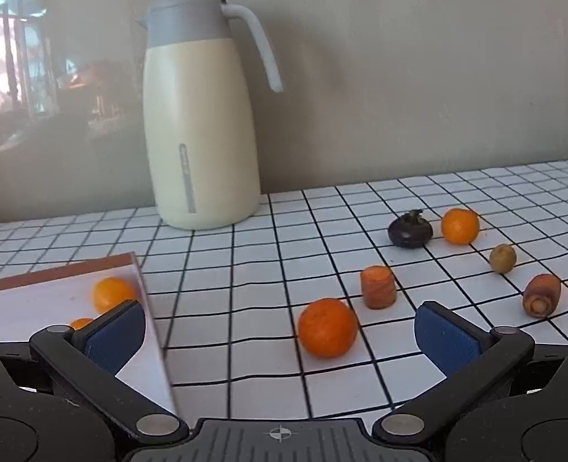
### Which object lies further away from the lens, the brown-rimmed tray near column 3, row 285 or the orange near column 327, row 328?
brown-rimmed tray

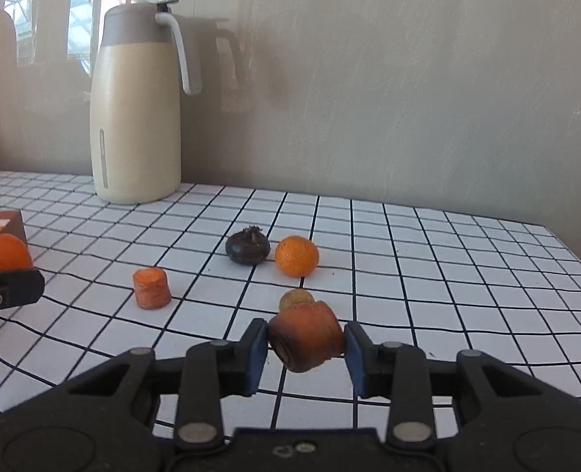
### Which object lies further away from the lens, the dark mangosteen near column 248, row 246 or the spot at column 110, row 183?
spot at column 110, row 183

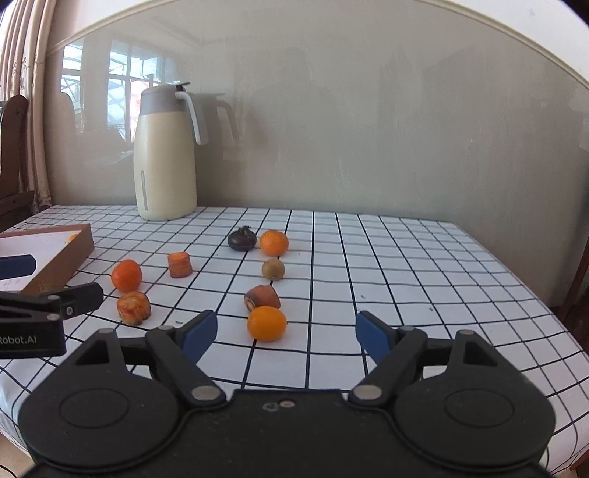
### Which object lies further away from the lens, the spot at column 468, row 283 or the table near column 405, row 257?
table near column 405, row 257

